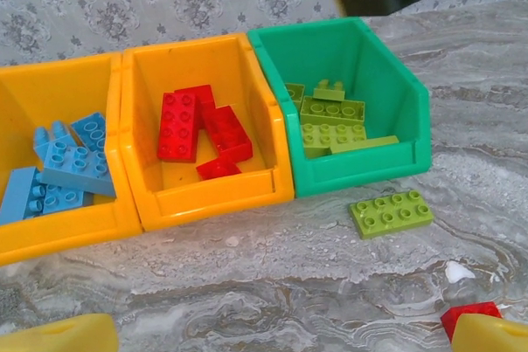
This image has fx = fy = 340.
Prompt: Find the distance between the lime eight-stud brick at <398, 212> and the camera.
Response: About 289 mm.

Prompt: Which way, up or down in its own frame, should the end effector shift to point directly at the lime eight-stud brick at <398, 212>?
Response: Down.

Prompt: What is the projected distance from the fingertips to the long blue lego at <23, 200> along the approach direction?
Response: About 176 mm.

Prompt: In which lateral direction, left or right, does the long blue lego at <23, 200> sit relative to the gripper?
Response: Left.

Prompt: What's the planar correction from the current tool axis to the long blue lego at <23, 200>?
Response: Left by 209 mm, then down by 43 mm.

